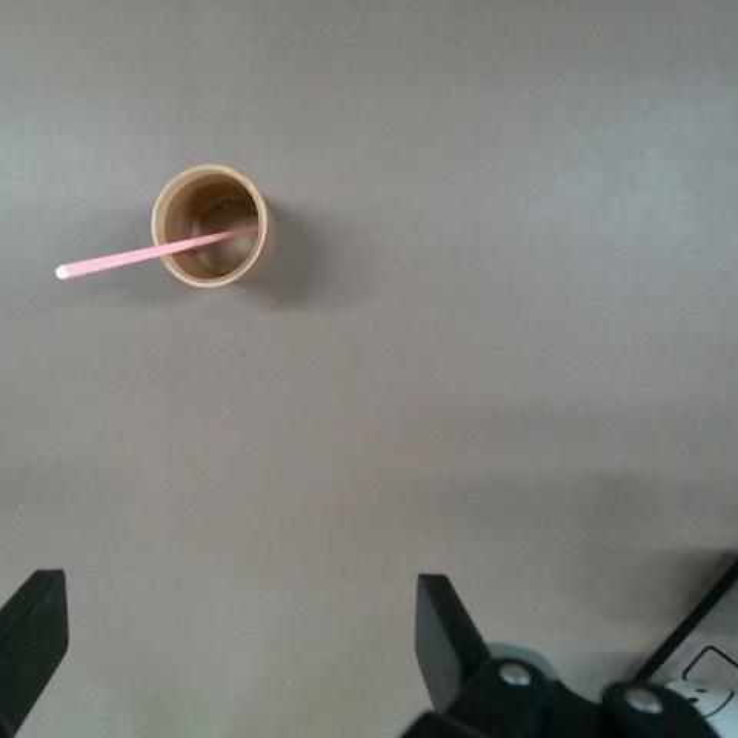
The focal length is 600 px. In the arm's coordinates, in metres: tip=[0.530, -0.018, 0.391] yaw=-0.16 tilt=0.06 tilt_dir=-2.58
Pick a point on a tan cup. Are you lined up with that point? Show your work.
Tan cup: pixel (209, 199)
Where the gripper would land: (288, 371)
Gap right in the image ≈ -0.061 m
Gap up in the image ≈ 0.149 m
Image right, in the arm's axes = (cos(yaw), sin(yaw)) = (cos(-0.16), sin(-0.16)) = (0.987, -0.159)
Image up, in the arm's axes = (-sin(yaw), cos(yaw)) = (0.159, 0.987)
Move = gap right · image right + gap up · image up = -0.061 · (0.987, -0.159) + 0.149 · (0.159, 0.987) = (-0.037, 0.157) m
New position = tip + move = (0.530, -0.018) + (-0.037, 0.157) = (0.493, 0.139) m
Distance to move = √((-0.037)² + 0.157²) = 0.161 m
Lined up (within 0.02 m)? 0.161 ≥ 0.02, so no
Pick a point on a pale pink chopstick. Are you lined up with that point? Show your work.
Pale pink chopstick: pixel (131, 257)
Where the gripper would land: (288, 371)
Gap right in the image ≈ -0.095 m
Gap up in the image ≈ 0.099 m
Image right, in the arm's axes = (cos(yaw), sin(yaw)) = (cos(-0.16), sin(-0.16)) = (0.987, -0.159)
Image up, in the arm's axes = (-sin(yaw), cos(yaw)) = (0.159, 0.987)
Move = gap right · image right + gap up · image up = -0.095 · (0.987, -0.159) + 0.099 · (0.159, 0.987) = (-0.078, 0.113) m
New position = tip + move = (0.530, -0.018) + (-0.078, 0.113) = (0.452, 0.095) m
Distance to move = √((-0.078)² + 0.113²) = 0.137 m
Lined up (within 0.02 m)? 0.137 ≥ 0.02, so no
